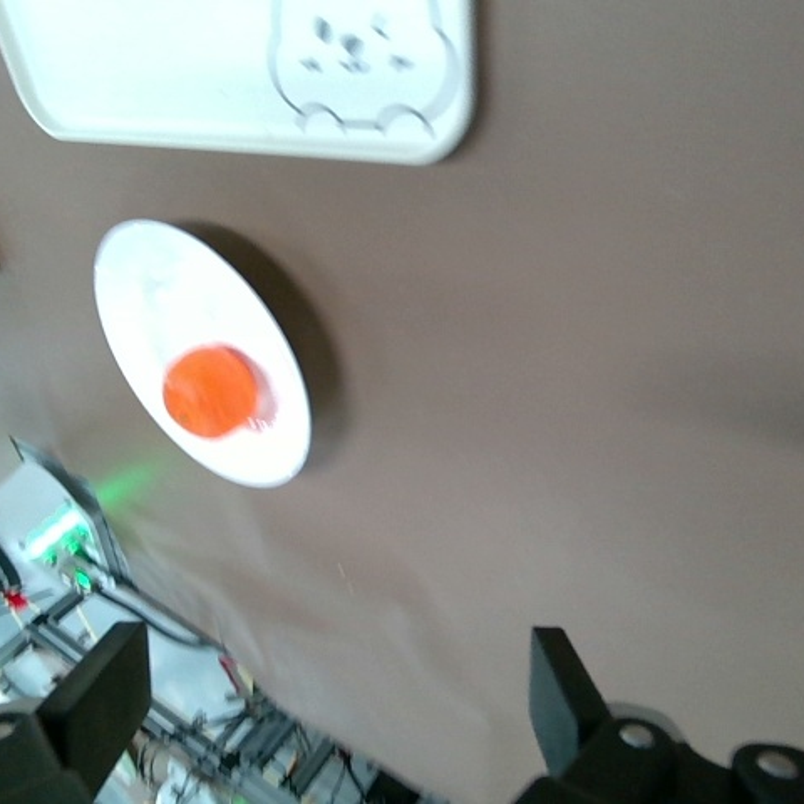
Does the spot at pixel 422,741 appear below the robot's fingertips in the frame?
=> Yes
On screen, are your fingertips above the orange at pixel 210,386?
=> No
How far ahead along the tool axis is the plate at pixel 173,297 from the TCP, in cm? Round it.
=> Roughly 37 cm
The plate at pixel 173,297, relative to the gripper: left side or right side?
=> Left
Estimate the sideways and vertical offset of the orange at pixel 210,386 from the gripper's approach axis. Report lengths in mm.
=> Left by 117 mm, up by 37 mm
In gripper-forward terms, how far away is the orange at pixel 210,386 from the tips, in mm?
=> Roughly 322 mm
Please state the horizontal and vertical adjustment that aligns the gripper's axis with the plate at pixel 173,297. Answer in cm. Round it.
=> Left by 16 cm, up by 10 cm
